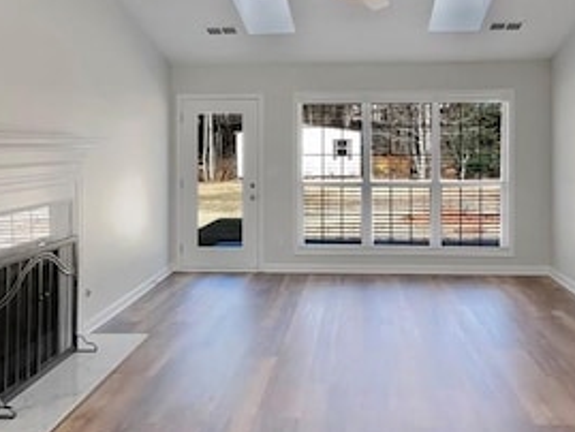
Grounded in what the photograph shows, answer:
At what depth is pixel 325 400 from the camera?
418 centimetres

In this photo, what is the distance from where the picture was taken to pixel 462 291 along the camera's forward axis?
26.7 ft

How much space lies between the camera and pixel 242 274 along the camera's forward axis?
31.0 feet

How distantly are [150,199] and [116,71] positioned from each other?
1.69 meters

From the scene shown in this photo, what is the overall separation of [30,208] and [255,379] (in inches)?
60.5

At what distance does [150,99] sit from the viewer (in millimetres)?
8653

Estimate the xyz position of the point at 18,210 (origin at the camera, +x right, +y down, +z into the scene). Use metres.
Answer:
(-1.39, -0.02, 4.40)

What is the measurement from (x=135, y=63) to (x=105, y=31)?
108 centimetres

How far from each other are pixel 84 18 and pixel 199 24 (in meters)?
2.03

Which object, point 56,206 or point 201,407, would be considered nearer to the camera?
point 201,407

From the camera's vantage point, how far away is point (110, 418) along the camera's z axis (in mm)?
3922

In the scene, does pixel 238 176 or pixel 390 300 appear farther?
pixel 238 176

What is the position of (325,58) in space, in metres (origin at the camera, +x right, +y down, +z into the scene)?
(0.43, -1.70, 9.48)

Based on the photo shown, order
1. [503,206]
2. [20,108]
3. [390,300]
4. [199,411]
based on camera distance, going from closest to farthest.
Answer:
[199,411]
[20,108]
[390,300]
[503,206]

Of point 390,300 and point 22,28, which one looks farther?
point 390,300

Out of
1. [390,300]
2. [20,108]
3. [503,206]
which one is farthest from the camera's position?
[503,206]

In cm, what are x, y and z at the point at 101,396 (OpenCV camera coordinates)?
(-97, 95, 431)

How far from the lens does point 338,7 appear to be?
7820 millimetres

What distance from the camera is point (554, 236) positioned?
9238 mm

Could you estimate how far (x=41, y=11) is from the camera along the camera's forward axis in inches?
210

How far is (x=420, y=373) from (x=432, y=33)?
464 cm

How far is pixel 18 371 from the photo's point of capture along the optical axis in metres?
4.27

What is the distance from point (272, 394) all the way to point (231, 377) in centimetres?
46
